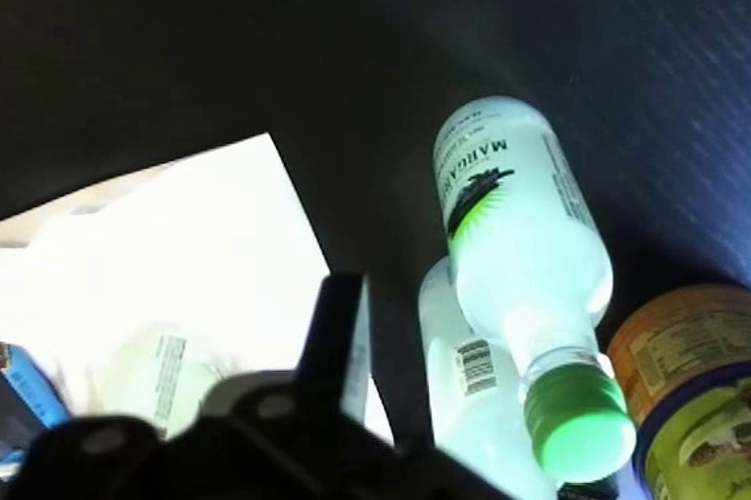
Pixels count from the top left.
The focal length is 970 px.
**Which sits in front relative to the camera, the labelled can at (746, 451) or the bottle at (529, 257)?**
The bottle, I think.

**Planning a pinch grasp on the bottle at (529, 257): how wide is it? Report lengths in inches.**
Somewhere near 1.8 in.

